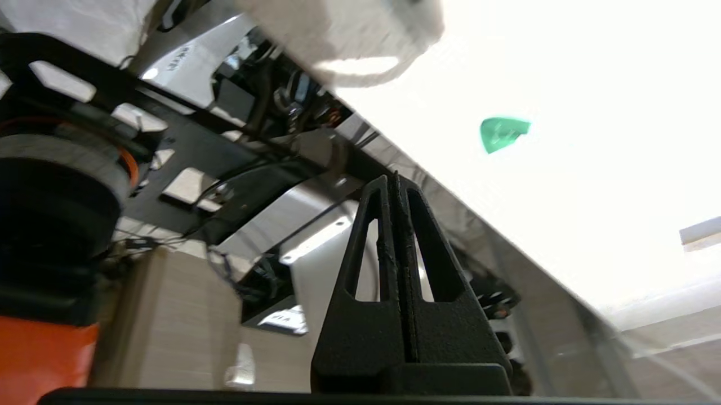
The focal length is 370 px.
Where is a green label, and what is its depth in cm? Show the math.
Location: (502, 133)
Edge pixels: (481, 139), (524, 120)
Size in the image = √((524 − 481)² + (139 − 120)²) = 47 px
Actual size ≈ 2.8 cm
Depth = focal length × actual size ÷ size in the image = 370 × 2.8 ÷ 47 = 22.0 cm
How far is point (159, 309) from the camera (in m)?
1.728
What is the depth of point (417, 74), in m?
0.193
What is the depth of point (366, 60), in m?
0.184
